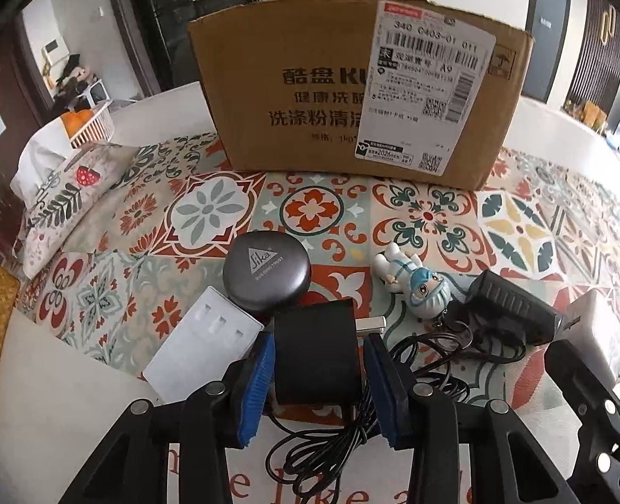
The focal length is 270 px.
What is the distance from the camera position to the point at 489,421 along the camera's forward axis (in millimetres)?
54

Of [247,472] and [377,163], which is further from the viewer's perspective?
[377,163]

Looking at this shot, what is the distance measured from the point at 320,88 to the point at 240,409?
0.611ft

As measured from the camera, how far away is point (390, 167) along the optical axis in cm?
20.5

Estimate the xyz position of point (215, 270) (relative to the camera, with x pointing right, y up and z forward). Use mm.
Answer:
(-70, -13, 185)

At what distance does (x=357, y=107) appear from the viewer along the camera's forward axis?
16.5cm

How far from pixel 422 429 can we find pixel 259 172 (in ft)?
0.781

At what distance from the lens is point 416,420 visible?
0.210 ft

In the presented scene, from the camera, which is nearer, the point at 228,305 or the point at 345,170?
the point at 228,305

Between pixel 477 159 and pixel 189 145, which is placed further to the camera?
pixel 189 145

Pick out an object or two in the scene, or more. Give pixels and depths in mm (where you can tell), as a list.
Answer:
- black power adapter (317, 351): 122 mm
- grey round Sika case (266, 276): 146 mm
- tangled black cable (354, 433)
- cardboard box (356, 93): 156 mm
- white flat card (204, 347): 136 mm
- patterned tissue pouch (59, 201)

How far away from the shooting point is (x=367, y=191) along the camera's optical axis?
0.214 m

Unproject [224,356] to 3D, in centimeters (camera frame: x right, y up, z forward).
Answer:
(-4.8, -5.7, 13.3)

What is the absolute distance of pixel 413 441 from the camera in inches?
2.34

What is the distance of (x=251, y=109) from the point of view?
0.181 m

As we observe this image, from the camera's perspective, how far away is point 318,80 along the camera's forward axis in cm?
15.2

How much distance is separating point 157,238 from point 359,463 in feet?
0.770

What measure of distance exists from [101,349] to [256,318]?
146 millimetres
